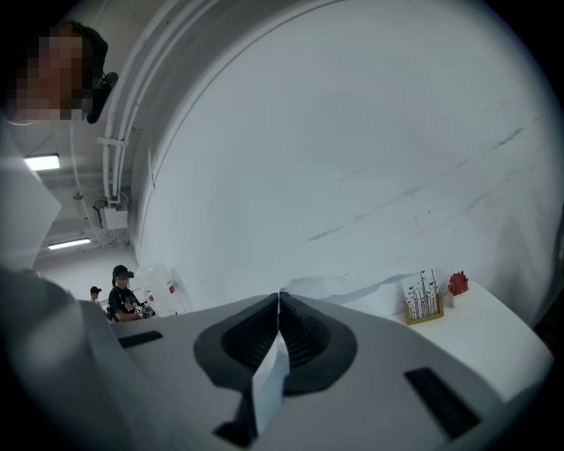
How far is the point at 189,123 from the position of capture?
63.2 centimetres

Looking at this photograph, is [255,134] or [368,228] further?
[255,134]

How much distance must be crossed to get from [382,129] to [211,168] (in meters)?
0.665

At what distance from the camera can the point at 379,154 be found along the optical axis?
0.857ft

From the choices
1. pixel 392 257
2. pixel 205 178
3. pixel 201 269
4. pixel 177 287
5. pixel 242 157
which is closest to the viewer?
pixel 392 257

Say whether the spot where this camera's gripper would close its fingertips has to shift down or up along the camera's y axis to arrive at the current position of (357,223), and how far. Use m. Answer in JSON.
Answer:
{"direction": "up", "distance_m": 0.062}

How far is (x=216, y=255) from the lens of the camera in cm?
59.8

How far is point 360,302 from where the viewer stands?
0.318m

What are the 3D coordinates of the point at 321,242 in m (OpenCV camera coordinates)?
(0.115, 0.045, 0.362)

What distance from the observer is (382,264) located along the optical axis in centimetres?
28.8

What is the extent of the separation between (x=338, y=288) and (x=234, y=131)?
0.680m

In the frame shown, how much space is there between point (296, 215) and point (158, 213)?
1.401 m

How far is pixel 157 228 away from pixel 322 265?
1.577 metres

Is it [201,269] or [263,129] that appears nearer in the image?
[263,129]

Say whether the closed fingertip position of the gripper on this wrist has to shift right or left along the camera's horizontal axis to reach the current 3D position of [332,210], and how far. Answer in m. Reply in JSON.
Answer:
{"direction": "right", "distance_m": 0.146}

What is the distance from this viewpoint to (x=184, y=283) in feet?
2.847

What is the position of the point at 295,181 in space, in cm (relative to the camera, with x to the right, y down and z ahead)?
(4.5, -13.2, 37.6)

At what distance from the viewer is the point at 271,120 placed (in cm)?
38.4

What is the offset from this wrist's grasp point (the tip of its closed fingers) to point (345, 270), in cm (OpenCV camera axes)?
(18.8, 6.9, 22.9)

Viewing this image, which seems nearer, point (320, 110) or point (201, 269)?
point (320, 110)

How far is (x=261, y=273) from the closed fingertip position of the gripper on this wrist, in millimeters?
397

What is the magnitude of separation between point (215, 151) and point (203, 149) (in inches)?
4.87

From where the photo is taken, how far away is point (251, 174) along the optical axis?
1.466 feet

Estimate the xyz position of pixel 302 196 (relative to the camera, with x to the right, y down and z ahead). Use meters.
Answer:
(0.064, -0.086, 0.372)

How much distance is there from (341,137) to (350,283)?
400 mm

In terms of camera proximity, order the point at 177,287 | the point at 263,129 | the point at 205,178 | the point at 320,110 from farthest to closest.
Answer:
the point at 177,287, the point at 205,178, the point at 263,129, the point at 320,110

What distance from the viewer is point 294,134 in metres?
0.356
